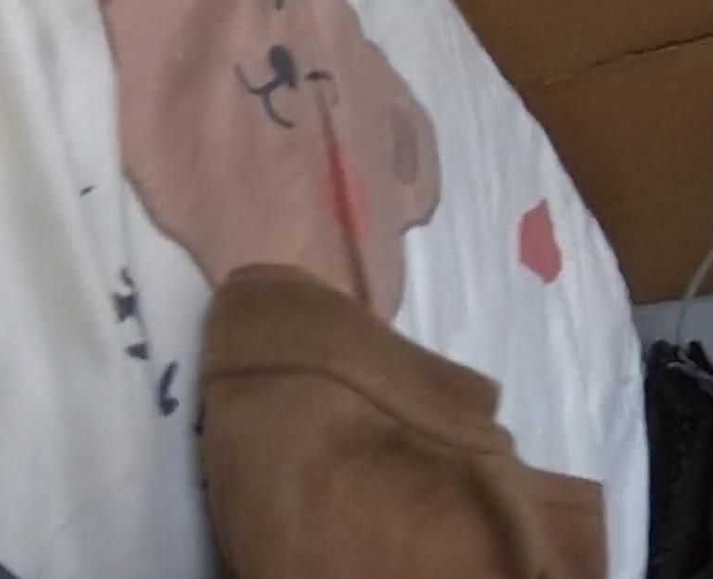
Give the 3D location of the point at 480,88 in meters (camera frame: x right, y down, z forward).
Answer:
(0.077, -0.130, 0.418)

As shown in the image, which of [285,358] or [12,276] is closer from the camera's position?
[12,276]

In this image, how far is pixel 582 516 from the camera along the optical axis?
1.047 ft

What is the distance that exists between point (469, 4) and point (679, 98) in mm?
180

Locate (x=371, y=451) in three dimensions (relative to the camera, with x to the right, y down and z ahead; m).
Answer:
(0.004, 0.042, 0.174)

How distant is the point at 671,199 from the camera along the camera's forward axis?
554mm

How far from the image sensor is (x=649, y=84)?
1.623 ft

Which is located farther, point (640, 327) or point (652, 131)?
point (640, 327)

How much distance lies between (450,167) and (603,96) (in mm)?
247

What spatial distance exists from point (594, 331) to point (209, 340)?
380mm

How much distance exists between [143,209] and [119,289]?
28mm

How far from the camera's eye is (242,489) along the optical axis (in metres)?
0.147

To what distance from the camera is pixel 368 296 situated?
242mm

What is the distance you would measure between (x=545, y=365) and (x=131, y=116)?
29.9 cm

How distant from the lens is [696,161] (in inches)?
20.54

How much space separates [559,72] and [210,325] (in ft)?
1.452

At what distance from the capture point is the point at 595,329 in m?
0.482

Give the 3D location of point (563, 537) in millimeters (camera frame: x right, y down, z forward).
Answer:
(102, 117, 306)

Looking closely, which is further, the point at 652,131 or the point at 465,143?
the point at 652,131

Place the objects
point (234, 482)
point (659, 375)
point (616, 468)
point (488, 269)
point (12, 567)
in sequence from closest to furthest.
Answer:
point (12, 567) → point (234, 482) → point (488, 269) → point (616, 468) → point (659, 375)

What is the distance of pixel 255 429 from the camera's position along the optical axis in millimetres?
155

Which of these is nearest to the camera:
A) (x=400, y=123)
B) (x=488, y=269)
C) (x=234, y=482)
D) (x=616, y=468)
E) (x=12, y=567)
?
(x=12, y=567)

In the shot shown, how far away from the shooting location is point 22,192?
0.135 m
